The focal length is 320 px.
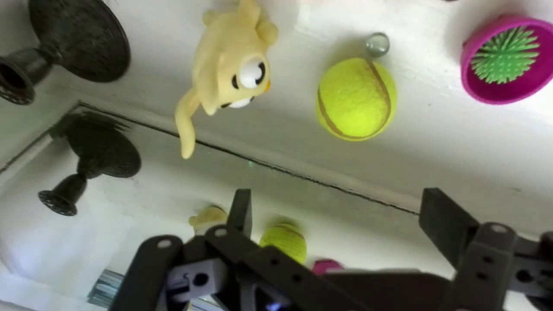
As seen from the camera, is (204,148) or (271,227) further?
(271,227)

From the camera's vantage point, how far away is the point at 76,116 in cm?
35.8

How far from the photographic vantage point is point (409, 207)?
374mm

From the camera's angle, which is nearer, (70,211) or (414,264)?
(70,211)

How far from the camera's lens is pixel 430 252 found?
1.379 feet

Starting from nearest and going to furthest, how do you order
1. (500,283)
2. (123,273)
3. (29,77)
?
1. (500,283)
2. (29,77)
3. (123,273)

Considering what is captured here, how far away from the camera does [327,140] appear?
13.21 inches

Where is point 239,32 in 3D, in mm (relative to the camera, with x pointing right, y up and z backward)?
(-24, 79, -199)

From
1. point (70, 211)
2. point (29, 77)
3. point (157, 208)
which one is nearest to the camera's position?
point (29, 77)

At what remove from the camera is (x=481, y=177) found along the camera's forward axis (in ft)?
1.071

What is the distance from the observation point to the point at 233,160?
0.380 meters

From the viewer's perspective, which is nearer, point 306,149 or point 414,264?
point 306,149

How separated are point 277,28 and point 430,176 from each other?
0.225m

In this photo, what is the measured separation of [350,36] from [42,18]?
0.280 meters

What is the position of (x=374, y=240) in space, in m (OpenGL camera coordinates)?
(0.131, -0.112, -0.427)

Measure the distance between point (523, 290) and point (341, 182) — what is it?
257 millimetres

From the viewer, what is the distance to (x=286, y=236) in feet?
1.431

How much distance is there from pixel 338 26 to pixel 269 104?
101mm

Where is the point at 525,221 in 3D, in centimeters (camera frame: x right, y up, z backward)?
(27.8, -7.2, -35.6)

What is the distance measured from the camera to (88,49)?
0.974 feet

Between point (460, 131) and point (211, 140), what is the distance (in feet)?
0.848

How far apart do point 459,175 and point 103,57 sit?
379 millimetres

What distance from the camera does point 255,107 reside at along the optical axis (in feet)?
1.068
